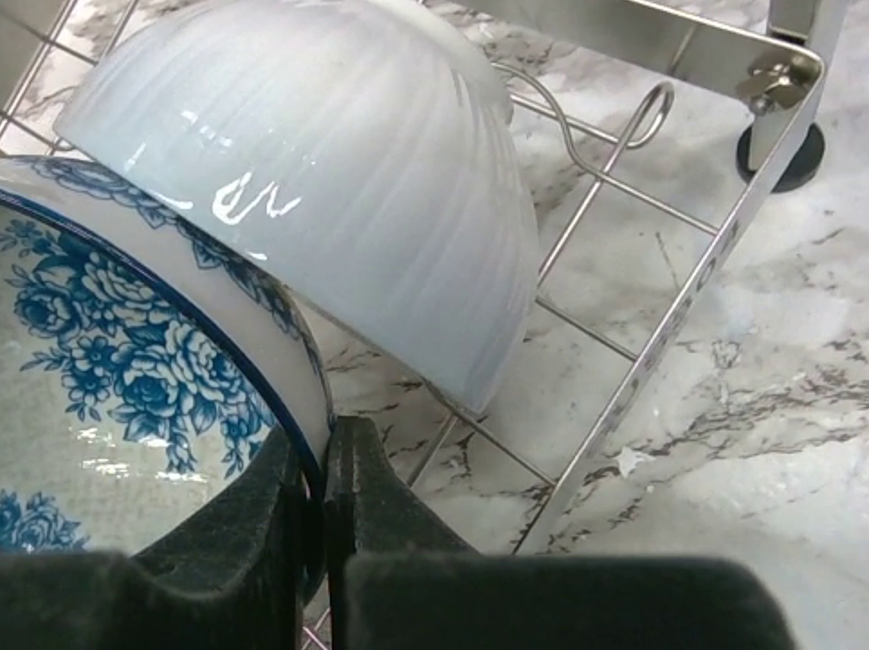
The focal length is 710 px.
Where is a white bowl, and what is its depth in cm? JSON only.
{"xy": [327, 132], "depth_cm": 12.1}
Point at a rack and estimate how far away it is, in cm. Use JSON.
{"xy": [772, 72], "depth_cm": 15.8}
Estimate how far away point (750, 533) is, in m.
0.201
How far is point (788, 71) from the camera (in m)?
0.155
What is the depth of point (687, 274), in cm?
22.2
